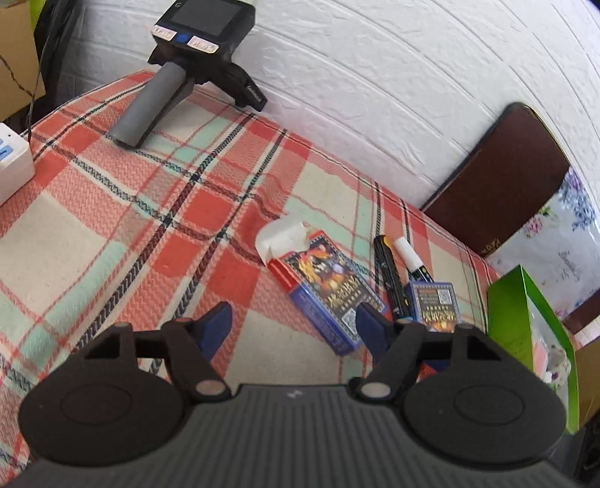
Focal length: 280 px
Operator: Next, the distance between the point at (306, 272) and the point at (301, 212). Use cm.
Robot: Roughly 7.8 centimetres.
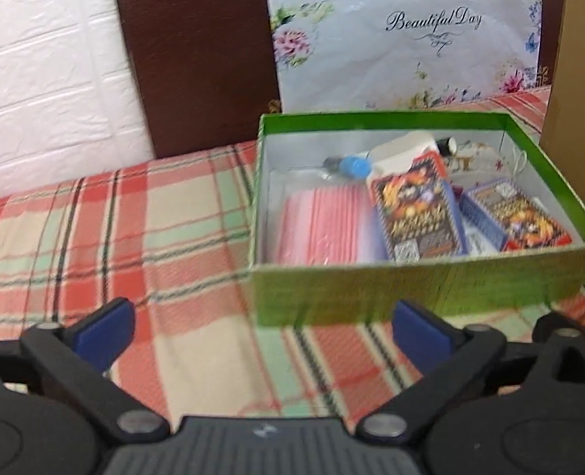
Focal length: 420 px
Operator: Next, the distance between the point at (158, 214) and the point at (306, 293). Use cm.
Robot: Roughly 20.9 centimetres.
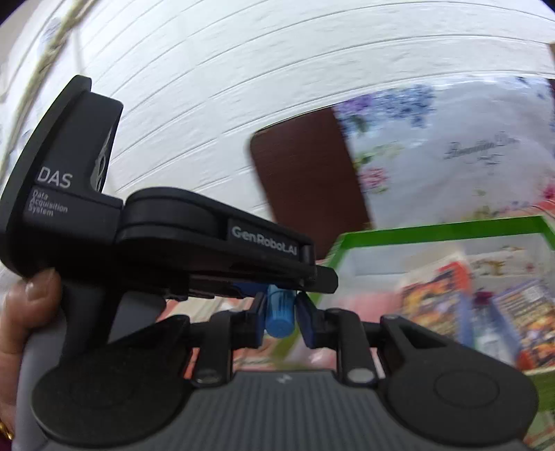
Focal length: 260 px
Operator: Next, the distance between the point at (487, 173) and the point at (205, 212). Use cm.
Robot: Roughly 46.3 centimetres.
